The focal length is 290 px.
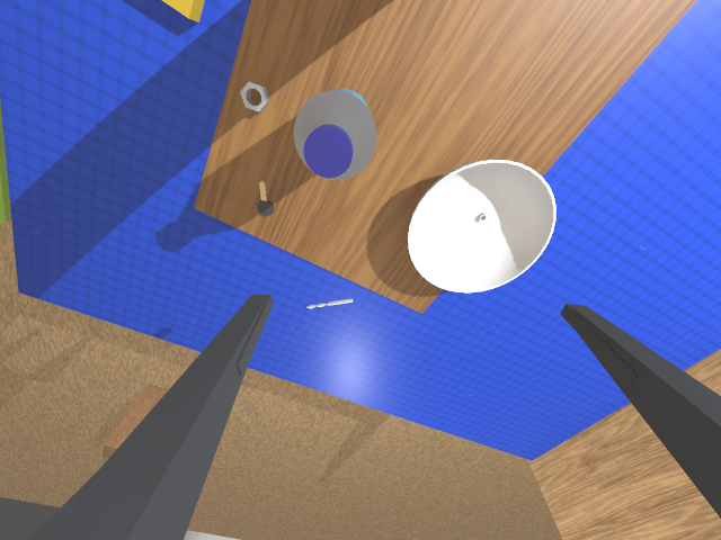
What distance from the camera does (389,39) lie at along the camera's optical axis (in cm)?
30.9

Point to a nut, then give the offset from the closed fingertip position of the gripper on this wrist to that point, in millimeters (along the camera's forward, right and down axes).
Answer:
(248,100), offset (220, -147, -202)

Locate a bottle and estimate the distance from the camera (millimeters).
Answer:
(330, 140), 177 millimeters

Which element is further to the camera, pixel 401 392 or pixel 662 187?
pixel 401 392

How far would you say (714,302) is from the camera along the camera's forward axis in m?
0.495

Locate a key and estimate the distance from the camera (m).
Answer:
[264, 201], 0.398 m

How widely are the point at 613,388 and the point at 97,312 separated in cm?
100.3

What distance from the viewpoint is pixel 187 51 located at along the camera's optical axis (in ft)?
1.037

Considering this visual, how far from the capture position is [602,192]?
397 mm

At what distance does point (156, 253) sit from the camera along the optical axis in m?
0.447

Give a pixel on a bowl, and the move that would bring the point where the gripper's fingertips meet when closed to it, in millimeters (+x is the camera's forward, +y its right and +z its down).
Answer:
[474, 242], offset (320, 145, -53)

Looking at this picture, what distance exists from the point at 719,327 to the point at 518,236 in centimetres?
46.1

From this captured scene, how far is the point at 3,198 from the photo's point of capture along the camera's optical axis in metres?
0.560

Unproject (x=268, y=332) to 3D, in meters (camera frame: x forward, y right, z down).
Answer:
(0.533, -0.166, 0.113)

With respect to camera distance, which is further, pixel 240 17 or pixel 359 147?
pixel 240 17

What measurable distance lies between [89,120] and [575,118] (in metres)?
0.577

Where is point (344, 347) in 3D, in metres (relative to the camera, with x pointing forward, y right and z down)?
(0.552, -0.031, 0.145)

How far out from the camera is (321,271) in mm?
464

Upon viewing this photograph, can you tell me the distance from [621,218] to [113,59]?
66.3 centimetres

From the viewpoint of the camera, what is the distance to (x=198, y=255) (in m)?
0.449
